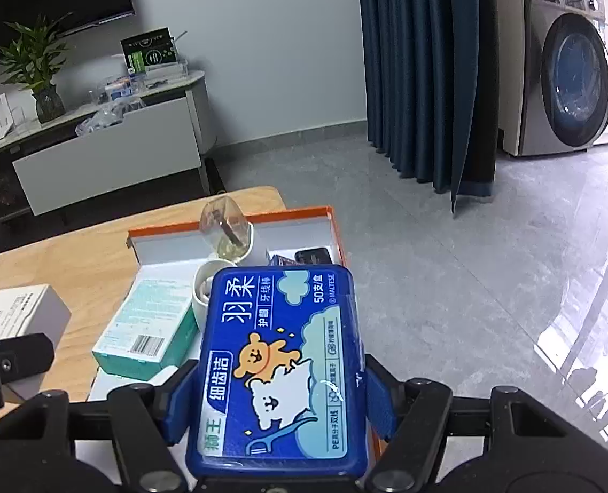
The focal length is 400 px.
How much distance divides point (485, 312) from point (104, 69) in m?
1.58

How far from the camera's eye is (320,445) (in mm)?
97

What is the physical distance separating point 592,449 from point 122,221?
606mm

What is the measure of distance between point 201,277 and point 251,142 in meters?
1.51

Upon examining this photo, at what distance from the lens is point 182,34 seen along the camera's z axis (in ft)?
4.49

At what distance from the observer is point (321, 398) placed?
0.11 m

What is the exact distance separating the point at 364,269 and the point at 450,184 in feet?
1.72

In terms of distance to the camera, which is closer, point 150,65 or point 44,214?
point 150,65

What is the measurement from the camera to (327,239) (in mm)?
432

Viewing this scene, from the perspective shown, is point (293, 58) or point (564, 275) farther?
point (293, 58)

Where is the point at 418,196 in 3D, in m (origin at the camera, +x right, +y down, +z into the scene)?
(0.395, -0.176, 1.329)

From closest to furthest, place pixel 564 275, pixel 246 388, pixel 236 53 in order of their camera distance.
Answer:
pixel 246 388 < pixel 564 275 < pixel 236 53

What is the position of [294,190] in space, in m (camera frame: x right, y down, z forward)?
(-0.035, -0.201, 1.430)

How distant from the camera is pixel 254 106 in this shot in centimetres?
164.6

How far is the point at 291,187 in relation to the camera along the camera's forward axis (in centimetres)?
145.3

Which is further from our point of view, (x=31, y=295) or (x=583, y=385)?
(x=583, y=385)

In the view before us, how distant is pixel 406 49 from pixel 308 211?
1039 mm

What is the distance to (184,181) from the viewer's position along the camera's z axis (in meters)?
1.55

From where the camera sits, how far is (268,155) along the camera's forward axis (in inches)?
68.05

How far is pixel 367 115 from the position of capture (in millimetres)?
1656

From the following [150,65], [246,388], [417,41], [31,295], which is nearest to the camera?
[246,388]

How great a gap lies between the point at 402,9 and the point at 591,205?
98.7 cm

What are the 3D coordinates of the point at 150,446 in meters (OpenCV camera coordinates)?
(-0.028, 0.038, 0.064)
